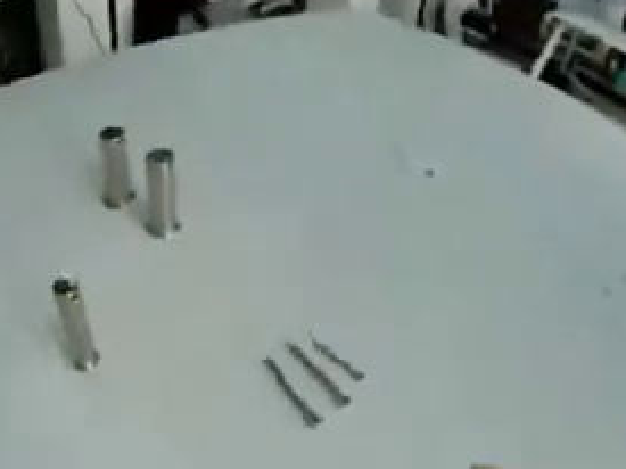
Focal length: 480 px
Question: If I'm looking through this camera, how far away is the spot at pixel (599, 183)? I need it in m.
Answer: 0.572

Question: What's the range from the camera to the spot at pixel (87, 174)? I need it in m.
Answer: 0.390

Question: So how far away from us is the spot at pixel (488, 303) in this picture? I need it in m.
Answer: 0.350

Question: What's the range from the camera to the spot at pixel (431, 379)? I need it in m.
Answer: 0.287

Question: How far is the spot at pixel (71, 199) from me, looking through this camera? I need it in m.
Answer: 0.360

